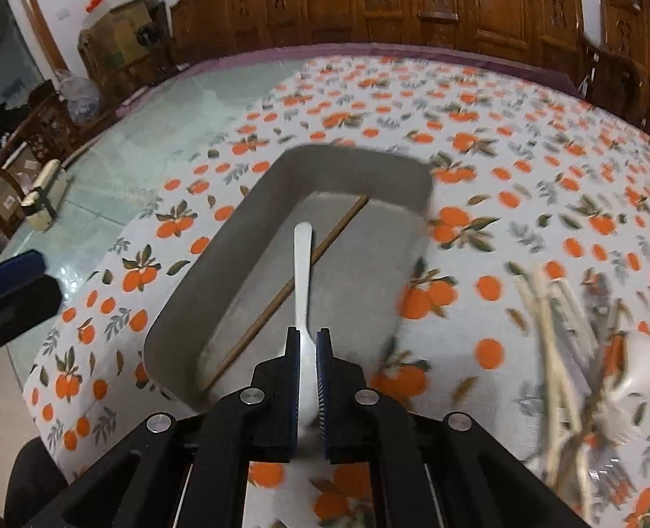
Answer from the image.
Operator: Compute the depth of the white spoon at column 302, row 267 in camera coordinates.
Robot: 8.5 inches.
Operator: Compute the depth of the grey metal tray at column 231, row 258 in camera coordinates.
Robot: 8.0 inches.
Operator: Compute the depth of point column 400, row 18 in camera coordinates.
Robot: 33.2 inches.
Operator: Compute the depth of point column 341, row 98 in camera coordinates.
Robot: 15.7 inches.
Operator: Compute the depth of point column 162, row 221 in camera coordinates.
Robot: 11.6 inches.
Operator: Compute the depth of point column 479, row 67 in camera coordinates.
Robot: 28.1 inches.
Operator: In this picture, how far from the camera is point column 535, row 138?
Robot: 11.3 inches from the camera.
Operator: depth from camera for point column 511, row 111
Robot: The camera is 13.0 inches from point column 511, row 111.
